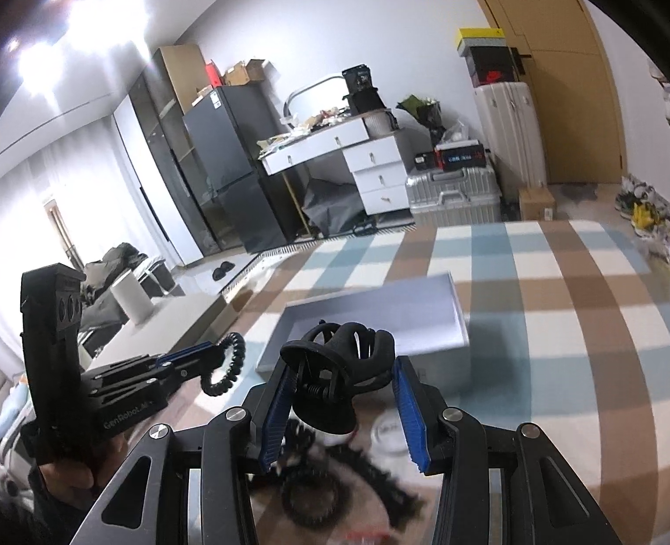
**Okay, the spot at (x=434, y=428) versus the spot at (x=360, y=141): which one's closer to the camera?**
The spot at (x=434, y=428), it seems.

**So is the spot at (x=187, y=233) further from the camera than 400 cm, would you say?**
no

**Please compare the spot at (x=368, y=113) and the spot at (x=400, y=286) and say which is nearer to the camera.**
The spot at (x=400, y=286) is the nearer one.

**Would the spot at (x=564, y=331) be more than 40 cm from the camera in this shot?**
no

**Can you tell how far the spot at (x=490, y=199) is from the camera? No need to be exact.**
Its depth is about 113 cm.

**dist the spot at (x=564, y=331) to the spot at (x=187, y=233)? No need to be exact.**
312 cm

